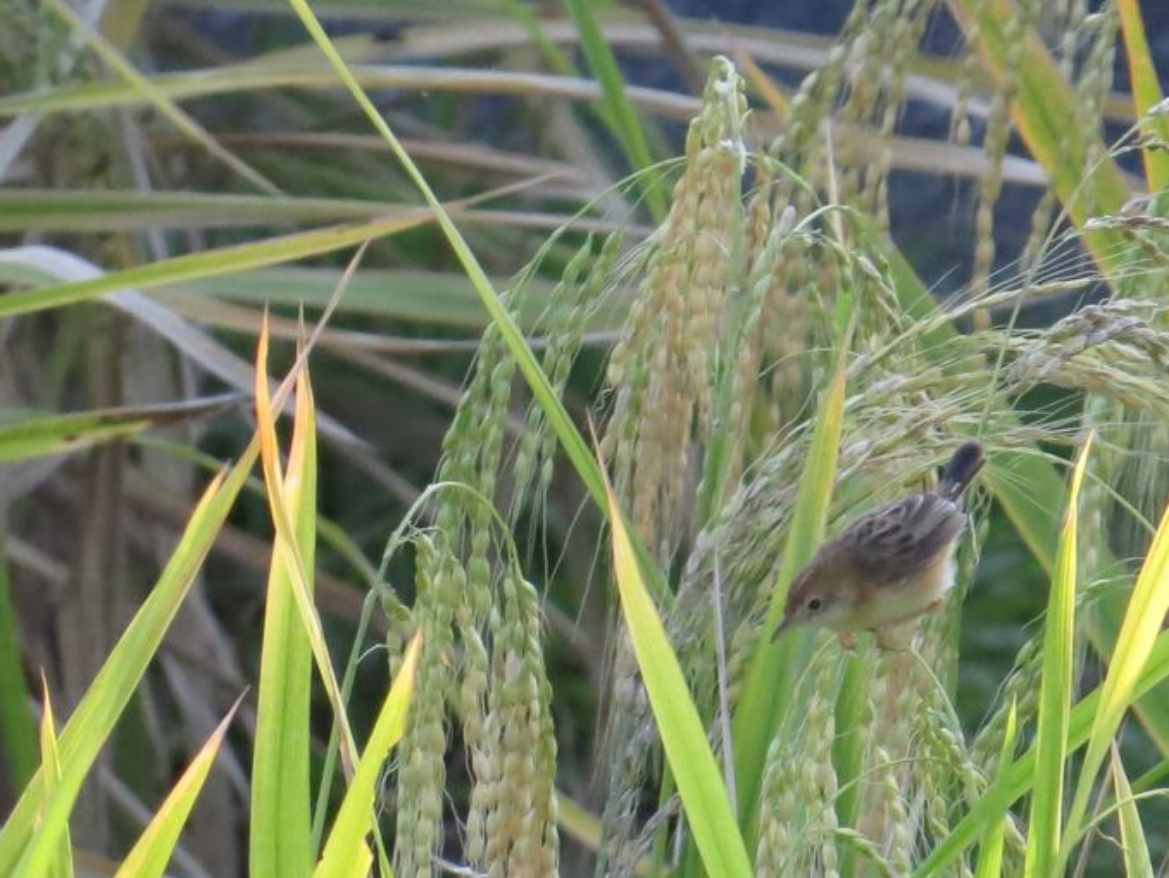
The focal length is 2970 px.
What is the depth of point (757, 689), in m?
0.999
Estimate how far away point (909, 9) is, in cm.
98.8
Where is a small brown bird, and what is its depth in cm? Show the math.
Position in the image: (887, 561)
Edges: (776, 633), (981, 461)
Apparent size = √((981 − 776)² + (633 − 461)²) = 268 px
Actual size ≈ 10.4 cm
Depth = focal length × actual size / apparent size = 2970 × 10.4 / 268 = 115.3 cm
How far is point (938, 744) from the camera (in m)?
0.863
